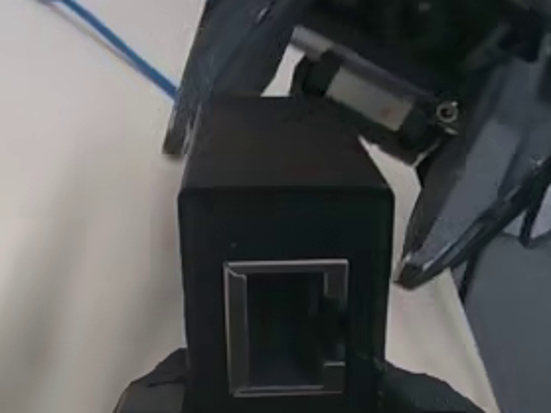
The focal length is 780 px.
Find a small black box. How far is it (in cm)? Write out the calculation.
Pixel: (285, 202)
Opposite edges: (190, 375), (380, 375)
Apparent span = 380 - 190 = 190 px
Real span: about 2.0 cm
Depth = focal length * real span / apparent span = 780 * 2.0 / 190 = 8.2 cm
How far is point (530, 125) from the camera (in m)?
0.15
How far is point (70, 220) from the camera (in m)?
0.29
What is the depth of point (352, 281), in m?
0.08
